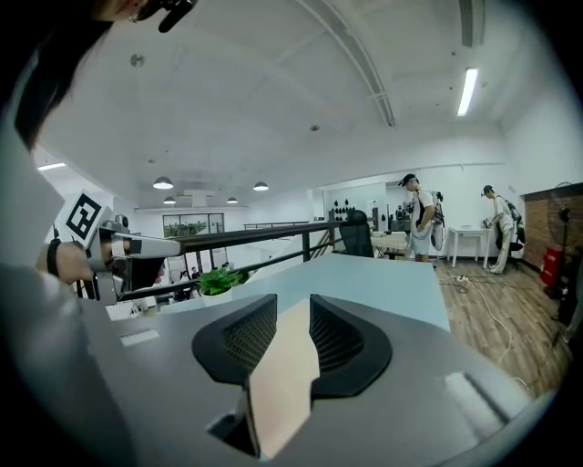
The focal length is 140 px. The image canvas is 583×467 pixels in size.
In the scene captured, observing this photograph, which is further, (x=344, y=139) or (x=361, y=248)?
(x=344, y=139)

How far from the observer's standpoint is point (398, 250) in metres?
1.462

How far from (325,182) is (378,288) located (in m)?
3.928

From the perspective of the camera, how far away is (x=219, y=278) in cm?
38.0

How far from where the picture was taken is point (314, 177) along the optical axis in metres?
4.238

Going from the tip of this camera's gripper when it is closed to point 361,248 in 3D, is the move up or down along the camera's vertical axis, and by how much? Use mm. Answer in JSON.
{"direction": "down", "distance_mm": 154}

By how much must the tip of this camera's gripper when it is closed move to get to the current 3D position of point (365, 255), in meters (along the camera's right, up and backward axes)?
(0.812, -0.238, -1.294)

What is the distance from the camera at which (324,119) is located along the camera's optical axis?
8.942ft

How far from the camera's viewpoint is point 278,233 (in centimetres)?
92.1

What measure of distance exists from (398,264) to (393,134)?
11.759ft

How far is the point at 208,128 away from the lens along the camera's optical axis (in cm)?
254.4

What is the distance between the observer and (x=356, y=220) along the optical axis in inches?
56.11

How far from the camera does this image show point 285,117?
8.657ft

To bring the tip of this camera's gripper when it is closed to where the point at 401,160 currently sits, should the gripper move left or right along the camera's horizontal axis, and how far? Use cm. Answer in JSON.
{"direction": "right", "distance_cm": 253.3}

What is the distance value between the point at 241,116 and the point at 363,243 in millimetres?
3409

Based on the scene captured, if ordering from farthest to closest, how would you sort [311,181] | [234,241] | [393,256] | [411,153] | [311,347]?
[311,181]
[411,153]
[393,256]
[234,241]
[311,347]

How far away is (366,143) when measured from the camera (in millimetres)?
3019

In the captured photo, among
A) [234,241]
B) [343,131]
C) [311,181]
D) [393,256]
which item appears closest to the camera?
[234,241]

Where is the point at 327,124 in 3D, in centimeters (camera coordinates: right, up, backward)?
(87.6, 264.1, -292.4)

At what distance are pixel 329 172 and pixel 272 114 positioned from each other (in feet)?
7.315

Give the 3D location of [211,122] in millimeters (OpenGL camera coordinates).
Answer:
(-1842, 2433, -2402)

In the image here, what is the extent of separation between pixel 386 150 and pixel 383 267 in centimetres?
342.9

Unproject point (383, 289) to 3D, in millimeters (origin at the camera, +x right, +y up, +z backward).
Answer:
(377, -251, -488)

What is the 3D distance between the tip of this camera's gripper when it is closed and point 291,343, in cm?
20.9

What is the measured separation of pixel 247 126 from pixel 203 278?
368.7cm

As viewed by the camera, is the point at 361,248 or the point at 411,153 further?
the point at 411,153

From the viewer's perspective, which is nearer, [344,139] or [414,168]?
[414,168]
